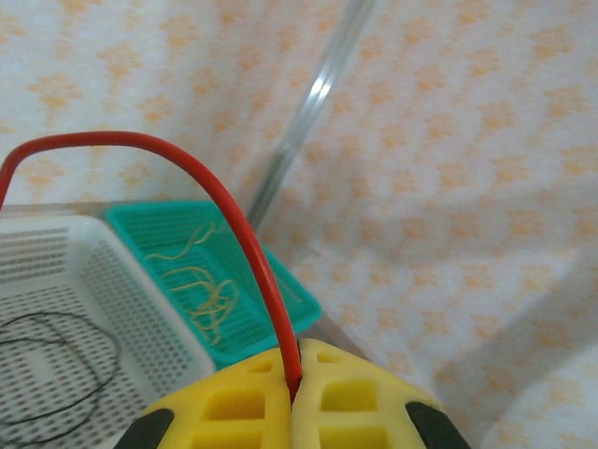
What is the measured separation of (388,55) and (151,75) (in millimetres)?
450

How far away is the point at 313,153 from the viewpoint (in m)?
0.848

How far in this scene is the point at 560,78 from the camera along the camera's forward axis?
0.565 metres

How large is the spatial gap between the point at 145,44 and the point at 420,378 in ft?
2.519

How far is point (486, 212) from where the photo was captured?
2.114 feet

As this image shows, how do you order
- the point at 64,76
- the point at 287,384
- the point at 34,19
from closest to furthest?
the point at 287,384, the point at 34,19, the point at 64,76

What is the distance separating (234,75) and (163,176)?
22.6 centimetres

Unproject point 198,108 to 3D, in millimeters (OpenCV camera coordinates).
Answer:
(-169, -205, 646)

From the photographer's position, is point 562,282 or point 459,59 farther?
point 459,59

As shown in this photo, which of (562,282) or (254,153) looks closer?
(562,282)

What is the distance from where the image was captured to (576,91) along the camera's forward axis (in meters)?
0.555

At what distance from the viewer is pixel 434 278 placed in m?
0.709

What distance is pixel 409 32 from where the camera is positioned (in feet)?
2.274

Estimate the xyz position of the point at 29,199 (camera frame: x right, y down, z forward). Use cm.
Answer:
(-39.3, -3.8, 54.0)

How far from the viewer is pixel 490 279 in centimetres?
65.1

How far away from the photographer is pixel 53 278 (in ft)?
1.860

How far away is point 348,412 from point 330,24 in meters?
0.795
